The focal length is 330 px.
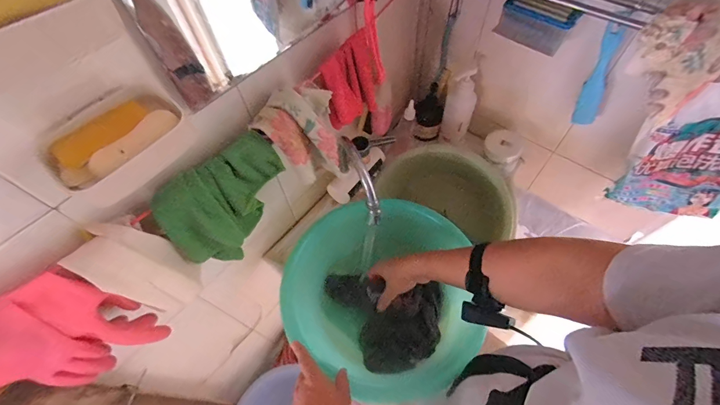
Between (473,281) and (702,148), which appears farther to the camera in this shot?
(702,148)

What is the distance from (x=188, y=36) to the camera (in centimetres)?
168.9

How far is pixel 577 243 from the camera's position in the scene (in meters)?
0.377

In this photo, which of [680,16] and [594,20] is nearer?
[680,16]

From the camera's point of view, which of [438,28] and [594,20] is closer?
[594,20]

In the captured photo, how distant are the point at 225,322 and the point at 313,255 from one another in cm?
31.0

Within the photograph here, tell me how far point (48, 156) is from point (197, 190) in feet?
0.479

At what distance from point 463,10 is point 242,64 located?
1522mm

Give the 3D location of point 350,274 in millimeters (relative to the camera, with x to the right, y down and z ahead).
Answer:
(-20, 149, 688)

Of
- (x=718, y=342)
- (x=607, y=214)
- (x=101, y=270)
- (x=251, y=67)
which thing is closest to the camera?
(x=718, y=342)

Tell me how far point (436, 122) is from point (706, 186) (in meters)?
0.517

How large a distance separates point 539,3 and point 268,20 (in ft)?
2.629

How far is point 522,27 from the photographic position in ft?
1.867

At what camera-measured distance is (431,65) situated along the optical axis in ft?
2.613

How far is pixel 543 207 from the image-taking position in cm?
94.3

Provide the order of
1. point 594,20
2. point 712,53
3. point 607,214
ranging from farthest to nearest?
point 607,214
point 594,20
point 712,53

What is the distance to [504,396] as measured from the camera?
310mm

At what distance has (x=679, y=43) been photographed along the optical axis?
0.421m

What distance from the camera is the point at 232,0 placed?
1.645 m

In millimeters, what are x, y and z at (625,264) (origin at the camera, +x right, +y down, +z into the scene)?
(244, 57, 304)

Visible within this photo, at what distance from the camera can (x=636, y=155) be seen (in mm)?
582

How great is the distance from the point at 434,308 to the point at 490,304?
0.186m

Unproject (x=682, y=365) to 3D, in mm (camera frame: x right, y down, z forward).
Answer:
(190, 96, 194)
